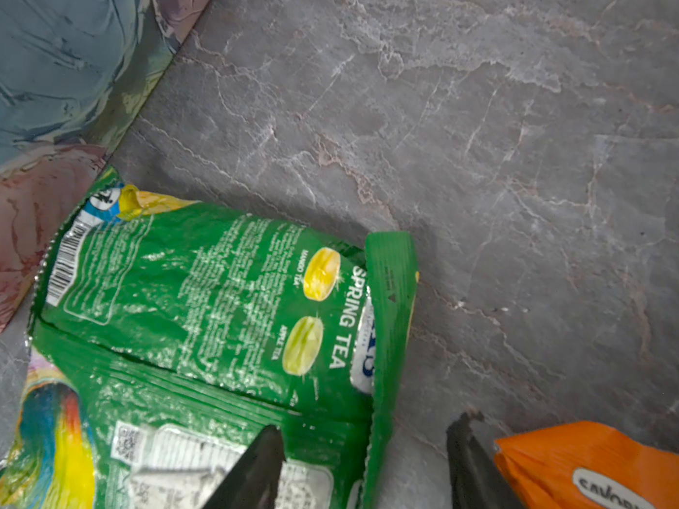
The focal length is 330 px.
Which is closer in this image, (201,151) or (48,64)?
(48,64)

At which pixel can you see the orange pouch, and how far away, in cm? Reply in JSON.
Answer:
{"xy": [641, 492], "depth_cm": 9.1}

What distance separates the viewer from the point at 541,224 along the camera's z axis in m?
0.12

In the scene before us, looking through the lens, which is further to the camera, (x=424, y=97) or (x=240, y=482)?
(x=424, y=97)

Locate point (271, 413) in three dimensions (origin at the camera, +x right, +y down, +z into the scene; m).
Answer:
(-0.021, 0.048, 0.108)

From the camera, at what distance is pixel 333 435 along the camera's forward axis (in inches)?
4.15

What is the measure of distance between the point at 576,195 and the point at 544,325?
0.148 ft

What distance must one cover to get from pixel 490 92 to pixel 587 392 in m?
0.11

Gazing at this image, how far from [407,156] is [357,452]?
0.10 metres

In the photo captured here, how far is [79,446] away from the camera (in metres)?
0.12

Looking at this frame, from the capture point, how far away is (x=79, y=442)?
0.390 ft

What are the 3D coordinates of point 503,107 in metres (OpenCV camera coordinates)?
(0.063, -0.053, 0.123)

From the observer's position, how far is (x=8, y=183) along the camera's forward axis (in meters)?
0.13

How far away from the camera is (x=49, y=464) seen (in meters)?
0.12

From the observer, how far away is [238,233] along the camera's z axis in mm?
124

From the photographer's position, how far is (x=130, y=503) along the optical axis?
11.5cm

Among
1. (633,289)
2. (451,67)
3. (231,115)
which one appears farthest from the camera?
(231,115)

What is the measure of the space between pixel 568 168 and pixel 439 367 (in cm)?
8.3
